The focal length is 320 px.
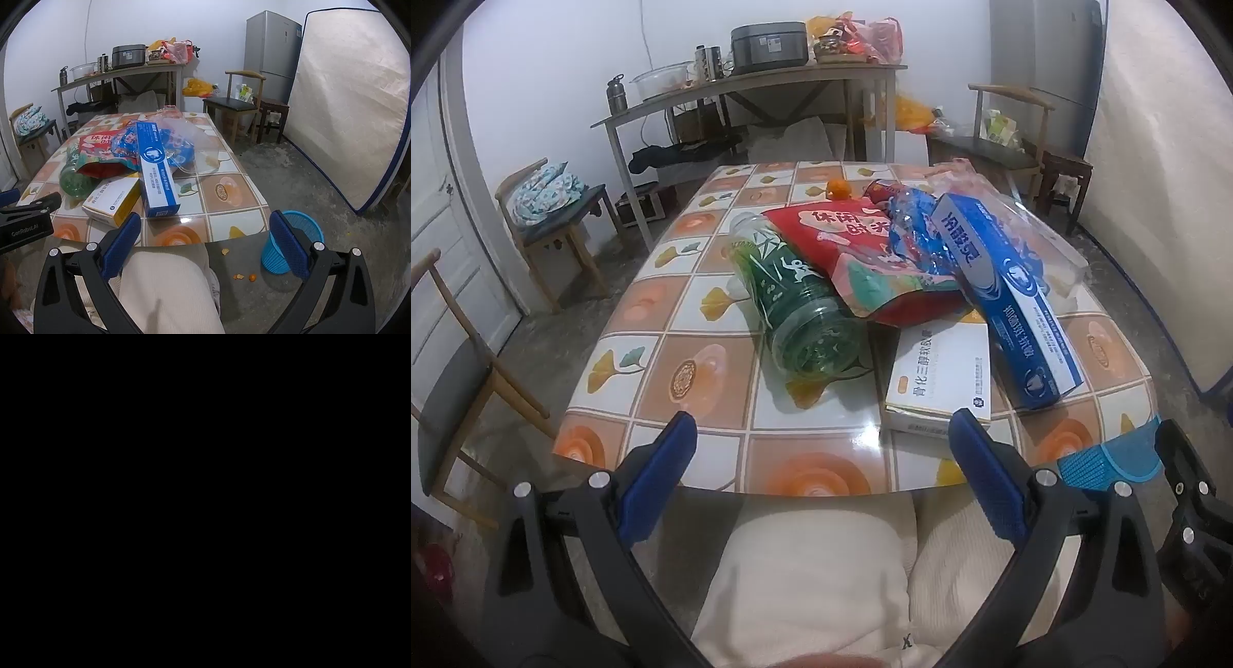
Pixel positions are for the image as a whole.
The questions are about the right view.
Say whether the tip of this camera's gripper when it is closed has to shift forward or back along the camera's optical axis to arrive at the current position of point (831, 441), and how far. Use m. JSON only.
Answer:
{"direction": "forward", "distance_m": 0.078}

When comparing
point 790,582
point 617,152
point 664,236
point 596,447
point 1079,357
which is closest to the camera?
point 790,582

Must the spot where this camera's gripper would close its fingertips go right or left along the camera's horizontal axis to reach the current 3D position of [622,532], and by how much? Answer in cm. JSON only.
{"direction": "left", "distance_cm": 4.7}

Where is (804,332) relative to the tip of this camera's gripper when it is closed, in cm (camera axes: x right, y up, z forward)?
(-1.2, 3.1, 7.1)

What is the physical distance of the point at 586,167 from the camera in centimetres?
115.5

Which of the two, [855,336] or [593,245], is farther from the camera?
[593,245]

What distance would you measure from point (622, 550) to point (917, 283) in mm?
200

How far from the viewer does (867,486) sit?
0.612 ft

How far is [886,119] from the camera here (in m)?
0.885

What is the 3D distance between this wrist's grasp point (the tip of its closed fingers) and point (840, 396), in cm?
10.5

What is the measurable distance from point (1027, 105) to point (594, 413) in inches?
88.54

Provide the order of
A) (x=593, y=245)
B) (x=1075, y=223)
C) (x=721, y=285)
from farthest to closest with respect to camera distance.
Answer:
1. (x=593, y=245)
2. (x=1075, y=223)
3. (x=721, y=285)

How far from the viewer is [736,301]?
1.035 ft

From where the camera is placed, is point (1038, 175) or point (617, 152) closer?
point (617, 152)

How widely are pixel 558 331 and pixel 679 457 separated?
1.508m

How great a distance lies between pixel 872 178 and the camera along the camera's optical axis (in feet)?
1.815

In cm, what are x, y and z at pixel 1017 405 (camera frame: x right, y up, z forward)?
(15.2, -6.1, 21.0)

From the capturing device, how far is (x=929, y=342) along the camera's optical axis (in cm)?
22.2

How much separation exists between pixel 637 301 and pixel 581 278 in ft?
4.927

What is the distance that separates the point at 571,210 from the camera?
928 mm

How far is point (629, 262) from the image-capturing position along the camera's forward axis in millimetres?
1365

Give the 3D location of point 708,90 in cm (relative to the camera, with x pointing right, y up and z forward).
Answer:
(-40.0, 82.2, 81.2)

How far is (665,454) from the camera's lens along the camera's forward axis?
0.273 ft

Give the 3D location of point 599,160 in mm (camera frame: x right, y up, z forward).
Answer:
(-1240, 923, 1234)

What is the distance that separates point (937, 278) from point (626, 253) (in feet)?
5.660

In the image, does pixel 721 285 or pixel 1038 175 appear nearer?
pixel 721 285

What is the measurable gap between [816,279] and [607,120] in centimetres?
131.3
